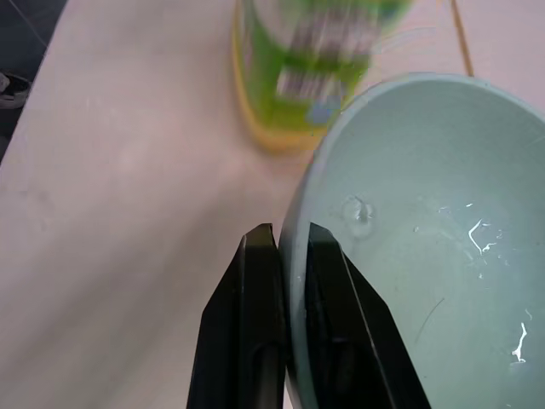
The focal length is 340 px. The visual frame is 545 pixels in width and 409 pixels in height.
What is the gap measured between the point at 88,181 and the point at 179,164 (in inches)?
2.14

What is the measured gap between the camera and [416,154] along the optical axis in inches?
4.92

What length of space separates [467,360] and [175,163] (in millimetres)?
183

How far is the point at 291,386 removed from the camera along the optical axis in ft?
0.221

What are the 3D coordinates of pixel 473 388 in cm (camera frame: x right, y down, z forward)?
(7.9, 7.1, 12.9)

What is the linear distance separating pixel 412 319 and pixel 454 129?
0.073 metres

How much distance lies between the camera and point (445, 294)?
0.438ft

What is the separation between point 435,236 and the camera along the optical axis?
138mm

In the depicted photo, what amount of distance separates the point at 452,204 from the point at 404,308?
1.91 inches

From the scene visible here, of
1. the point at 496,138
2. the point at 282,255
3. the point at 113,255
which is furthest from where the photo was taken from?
the point at 113,255

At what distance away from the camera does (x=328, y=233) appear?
0.253 ft

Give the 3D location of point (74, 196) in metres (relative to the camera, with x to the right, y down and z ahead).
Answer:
(-0.113, -0.005, 0.196)

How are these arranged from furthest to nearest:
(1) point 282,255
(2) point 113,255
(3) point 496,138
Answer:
(2) point 113,255 > (3) point 496,138 > (1) point 282,255

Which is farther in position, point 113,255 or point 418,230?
point 113,255

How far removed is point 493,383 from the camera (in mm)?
130

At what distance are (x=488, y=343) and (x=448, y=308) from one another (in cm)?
2.2

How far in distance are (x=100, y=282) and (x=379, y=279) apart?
14.7cm

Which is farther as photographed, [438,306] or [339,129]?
[438,306]

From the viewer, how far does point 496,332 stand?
135 millimetres

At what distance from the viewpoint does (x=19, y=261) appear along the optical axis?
7.10 inches

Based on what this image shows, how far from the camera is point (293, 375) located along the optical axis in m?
0.064

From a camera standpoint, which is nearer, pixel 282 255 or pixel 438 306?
pixel 282 255

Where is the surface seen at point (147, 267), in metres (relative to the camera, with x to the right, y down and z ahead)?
(-0.068, 0.036, 0.189)
